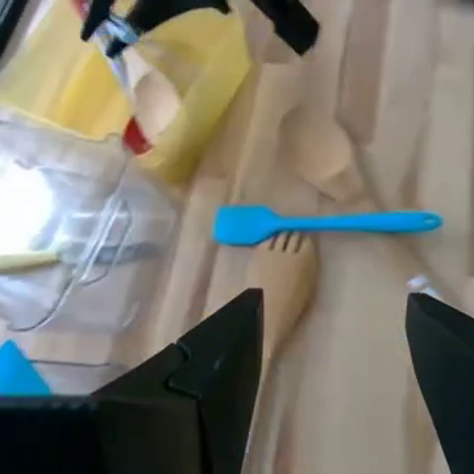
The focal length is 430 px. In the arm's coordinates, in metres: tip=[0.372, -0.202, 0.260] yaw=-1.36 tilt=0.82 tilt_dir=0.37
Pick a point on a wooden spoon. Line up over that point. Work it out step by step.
Wooden spoon: pixel (317, 152)
Going straight down, the gripper lands at: (362, 404)
Gap right in the picture: about -0.026 m
Gap up in the picture: about 0.228 m
Picture right, in the arm's axes = (cos(yaw), sin(yaw)) = (cos(-1.36), sin(-1.36)) = (0.209, -0.978)
Picture up, in the arm's axes = (-sin(yaw), cos(yaw)) = (0.978, 0.209)
Move = gap right * picture right + gap up * picture up = -0.026 * (0.209, -0.978) + 0.228 * (0.978, 0.209) = (0.218, 0.073) m
Goal = tip + move = (0.372, -0.202) + (0.218, 0.073) = (0.590, -0.129) m
Length of the move = sqrt(0.218^2 + 0.073^2) = 0.230 m
Lined up to begin with (within 0.02 m)? 0.230 >= 0.02, so no
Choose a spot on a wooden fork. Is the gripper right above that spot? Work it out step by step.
Wooden fork: pixel (289, 282)
Going straight down, the gripper lands at: (362, 404)
Gap right in the picture: about -0.057 m
Gap up in the picture: about 0.102 m
Picture right, in the arm's axes = (cos(yaw), sin(yaw)) = (cos(-1.36), sin(-1.36)) = (0.209, -0.978)
Picture up, in the arm's axes = (-sin(yaw), cos(yaw)) = (0.978, 0.209)
Move = gap right * picture right + gap up * picture up = -0.057 * (0.209, -0.978) + 0.102 * (0.978, 0.209) = (0.088, 0.077) m
Goal = tip + move = (0.372, -0.202) + (0.088, 0.077) = (0.460, -0.125) m
Length of the move = sqrt(0.088^2 + 0.077^2) = 0.117 m
Lined up (within 0.02 m)? 0.117 >= 0.02, so no
